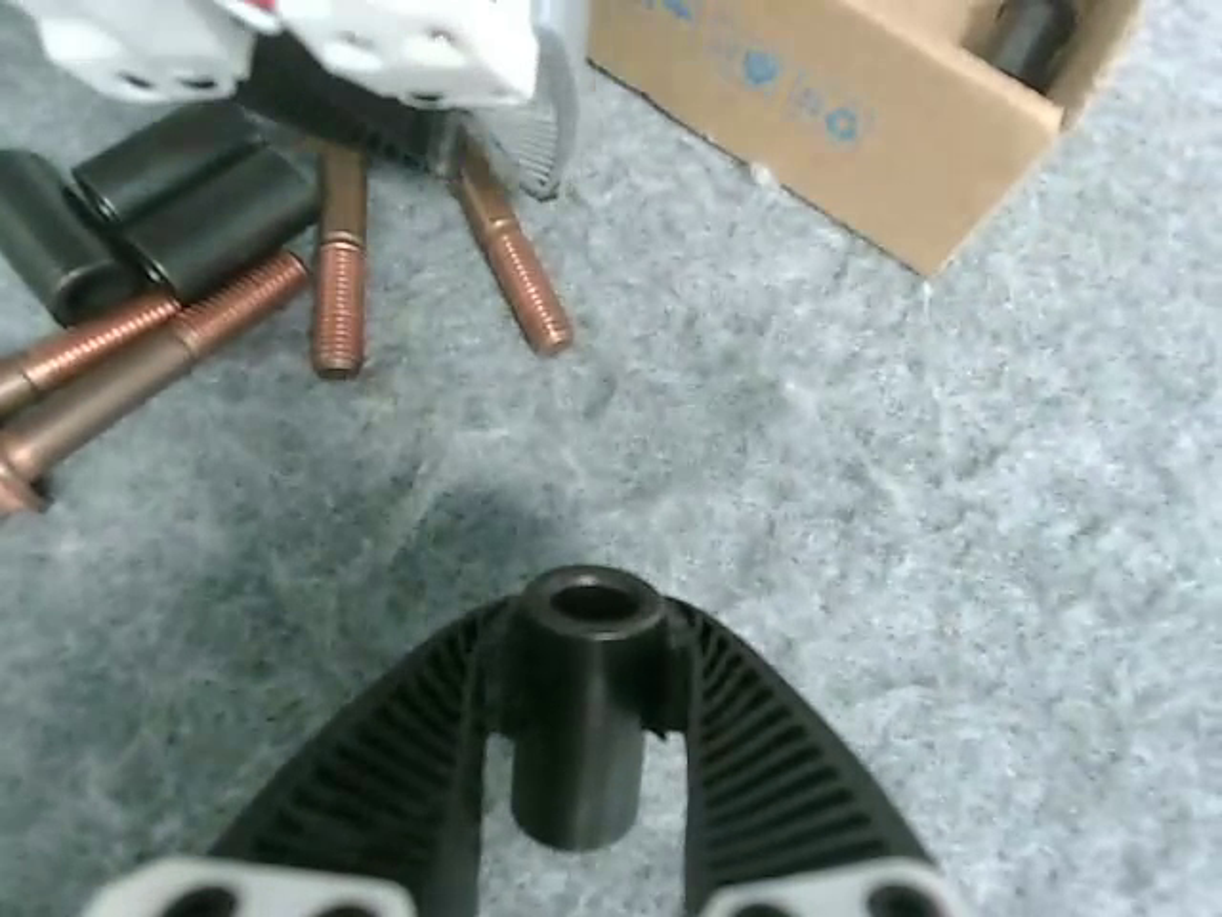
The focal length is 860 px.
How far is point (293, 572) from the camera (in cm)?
15.7
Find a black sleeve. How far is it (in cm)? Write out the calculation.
Pixel: (577, 717)
Opposite edges: (589, 566), (589, 849)
Size in the image = 849 - 566 = 283 px
True size ≈ 3.8 cm
Depth = focal length * true size / size in the image = 860 * 3.8 / 283 = 11.5 cm
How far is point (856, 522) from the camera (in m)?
0.180
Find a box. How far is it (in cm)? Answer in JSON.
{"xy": [821, 115], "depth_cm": 19.1}
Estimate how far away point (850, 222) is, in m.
0.210
